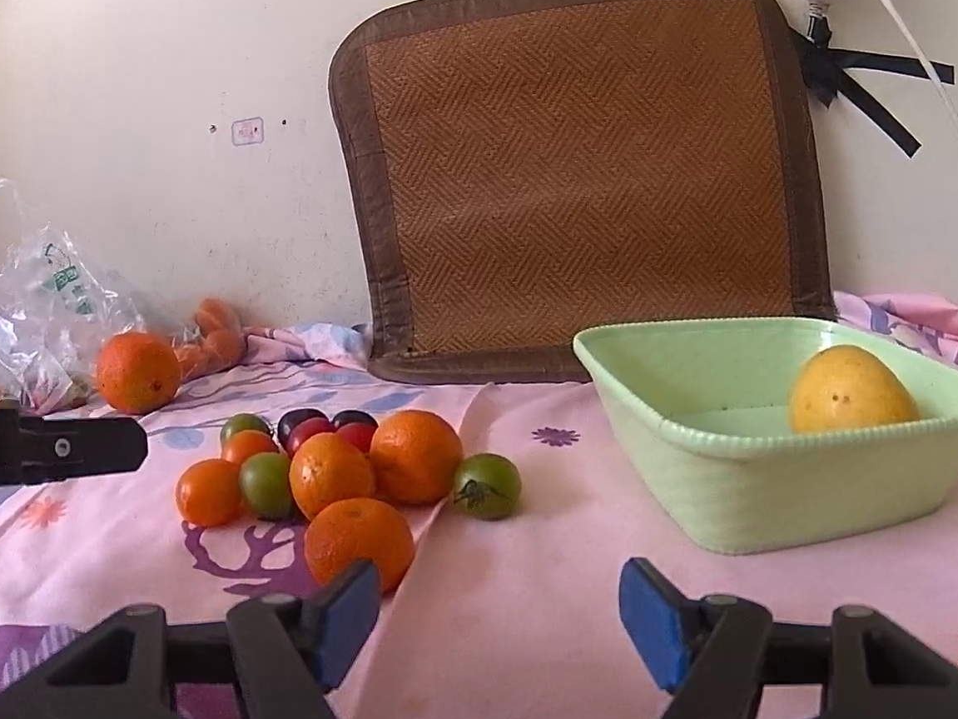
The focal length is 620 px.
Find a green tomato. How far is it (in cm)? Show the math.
Location: (485, 492)
Edges: (454, 481), (520, 492)
Span in the image = sqrt((520 - 454)^2 + (492 - 481)^2) = 67 px
Physical span: about 2.7 cm
Distance = focal length * physical span / span in the image = 620 * 2.7 / 67 = 25.0 cm
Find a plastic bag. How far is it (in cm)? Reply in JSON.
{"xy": [18, 331], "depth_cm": 43.9}
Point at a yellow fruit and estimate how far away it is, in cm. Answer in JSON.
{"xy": [846, 387], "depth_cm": 22.1}
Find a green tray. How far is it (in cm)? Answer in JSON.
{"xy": [693, 398], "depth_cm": 34.5}
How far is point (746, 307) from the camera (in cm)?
47.5
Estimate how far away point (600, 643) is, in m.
0.182
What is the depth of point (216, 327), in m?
0.532
